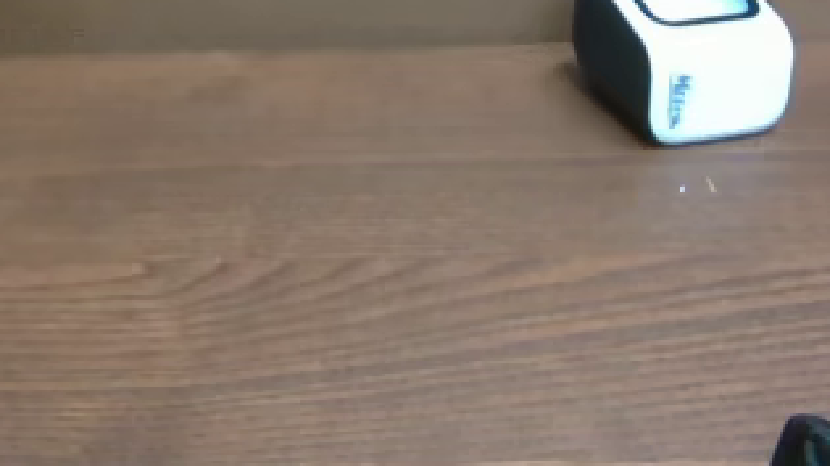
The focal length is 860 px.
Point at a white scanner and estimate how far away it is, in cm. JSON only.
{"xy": [683, 35], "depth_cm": 46.5}
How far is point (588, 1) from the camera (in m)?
0.52
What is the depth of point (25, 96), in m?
0.57
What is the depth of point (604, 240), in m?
0.41
